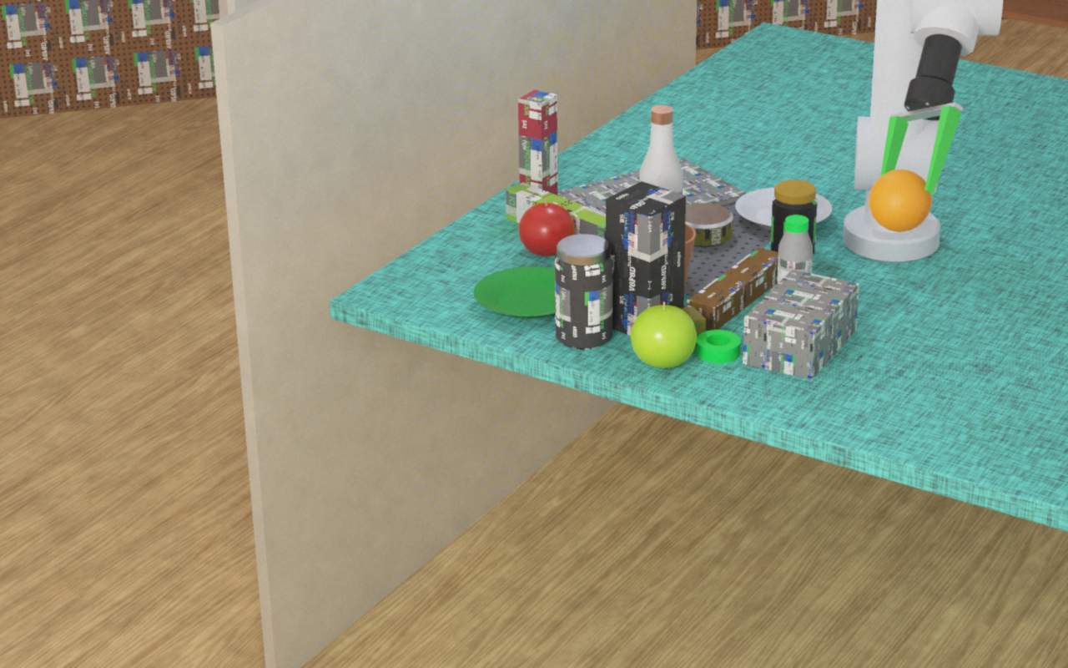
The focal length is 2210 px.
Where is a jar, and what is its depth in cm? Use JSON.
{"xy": [583, 291], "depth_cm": 285.0}
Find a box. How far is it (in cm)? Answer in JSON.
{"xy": [645, 250], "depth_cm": 285.3}
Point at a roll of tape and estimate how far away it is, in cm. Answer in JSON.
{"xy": [718, 346], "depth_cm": 285.7}
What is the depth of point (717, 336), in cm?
288.9
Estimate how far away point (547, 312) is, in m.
2.97
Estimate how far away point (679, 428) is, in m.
4.11
